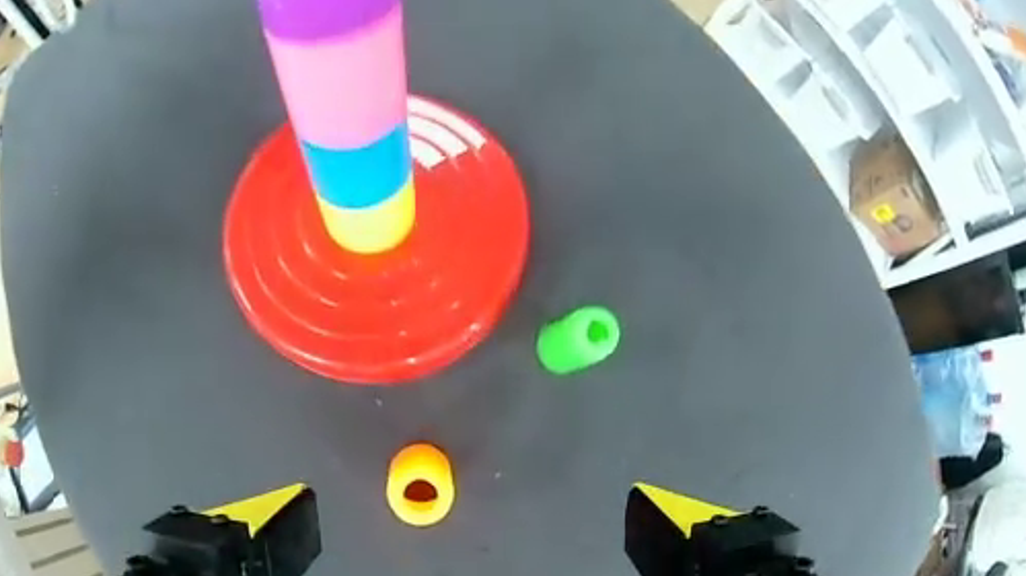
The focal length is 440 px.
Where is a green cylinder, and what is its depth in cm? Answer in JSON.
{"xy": [578, 340], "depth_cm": 18.6}
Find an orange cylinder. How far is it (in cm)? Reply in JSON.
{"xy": [422, 480], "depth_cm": 17.6}
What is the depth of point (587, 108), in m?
0.26
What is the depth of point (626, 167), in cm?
26.0
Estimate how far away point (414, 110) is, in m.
0.22
